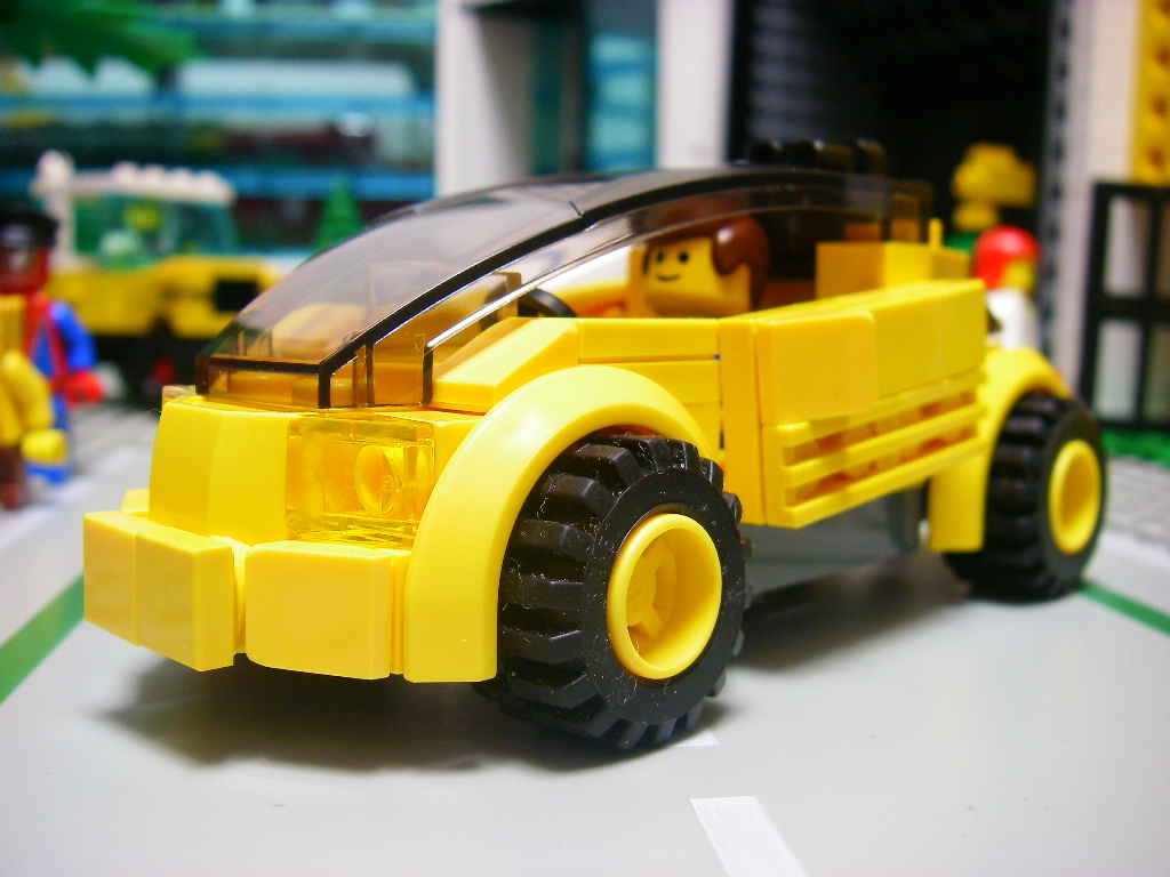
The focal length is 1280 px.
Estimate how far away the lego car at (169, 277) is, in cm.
37.1
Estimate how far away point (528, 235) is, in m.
0.105
